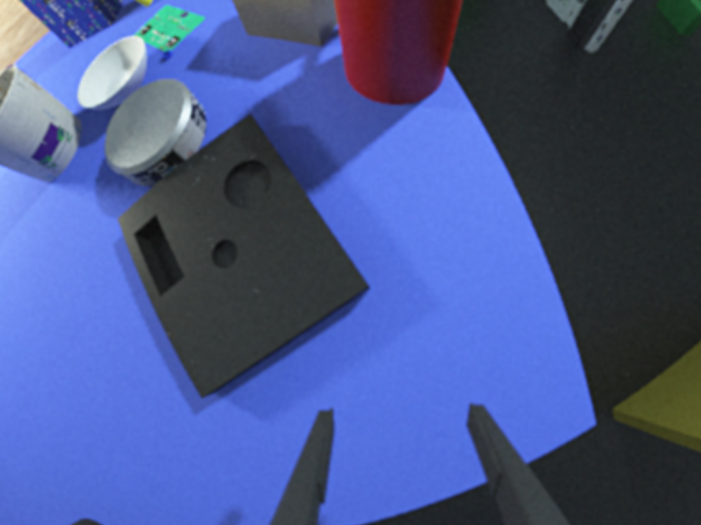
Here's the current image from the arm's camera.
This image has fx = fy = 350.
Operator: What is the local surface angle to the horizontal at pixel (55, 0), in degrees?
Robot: 90 deg
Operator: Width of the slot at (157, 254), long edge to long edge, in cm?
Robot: 2.4 cm
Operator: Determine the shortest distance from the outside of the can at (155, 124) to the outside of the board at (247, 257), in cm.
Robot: 0.5 cm
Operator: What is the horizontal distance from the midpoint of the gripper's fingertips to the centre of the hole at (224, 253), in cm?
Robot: 12.7 cm
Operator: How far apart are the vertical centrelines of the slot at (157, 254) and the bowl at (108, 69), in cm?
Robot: 20.1 cm
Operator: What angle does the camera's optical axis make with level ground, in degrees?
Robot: 79 deg
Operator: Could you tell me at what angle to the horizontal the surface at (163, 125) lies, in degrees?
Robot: 0 deg
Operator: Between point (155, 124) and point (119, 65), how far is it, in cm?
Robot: 14.9 cm
